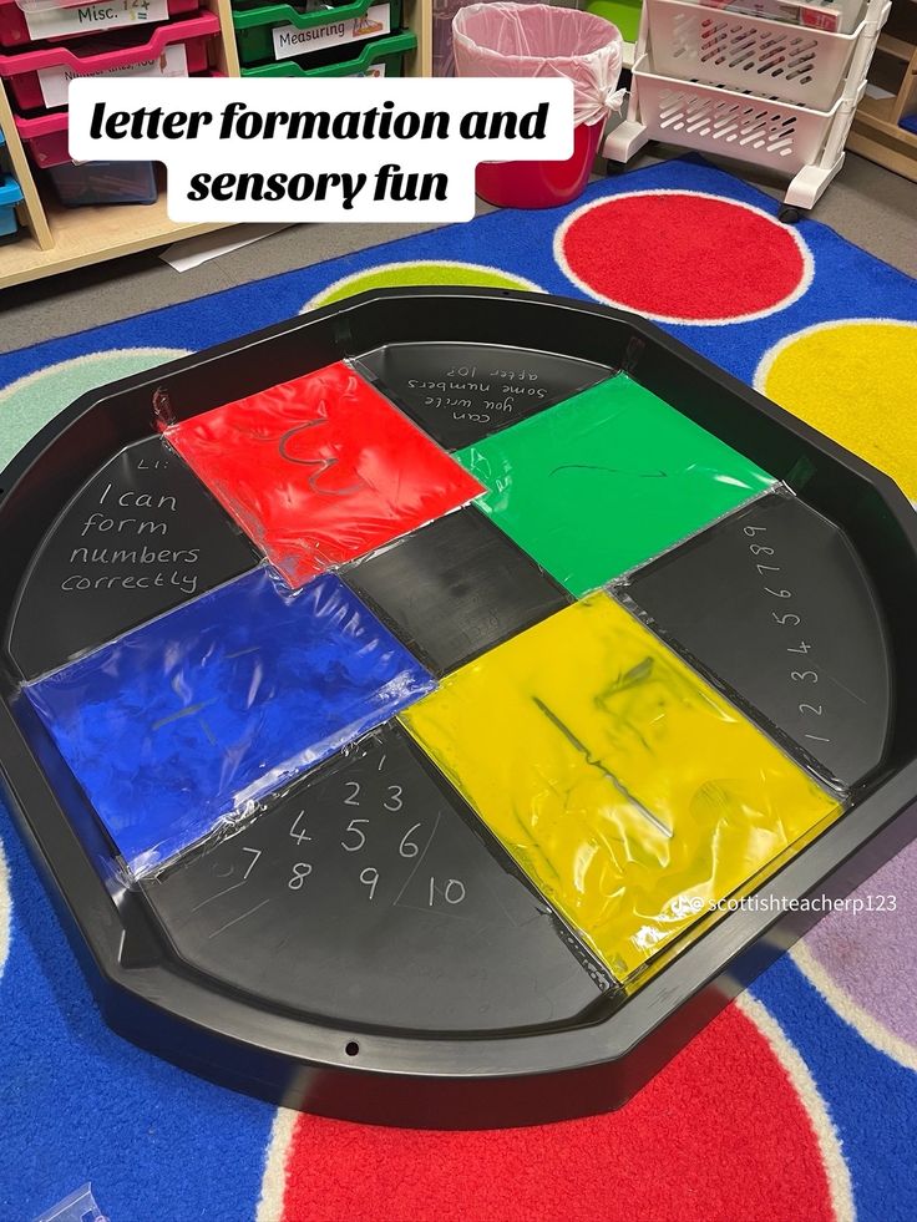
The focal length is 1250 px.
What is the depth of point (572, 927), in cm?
106.1
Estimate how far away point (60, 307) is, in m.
1.686
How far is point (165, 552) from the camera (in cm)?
127.2
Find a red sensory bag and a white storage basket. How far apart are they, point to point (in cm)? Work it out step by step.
Red sensory bag: pixel (320, 470), depth ≈ 135.0 cm
White storage basket: pixel (730, 122), depth ≈ 187.9 cm
Difference across the image ≈ 80.8 cm
Depth difference = 187.9 − 135.0 = 52.9 cm
Straight-line distance = √(difference across the image² + depth difference²) = √(80.8² + 52.9²) = 96.6 cm
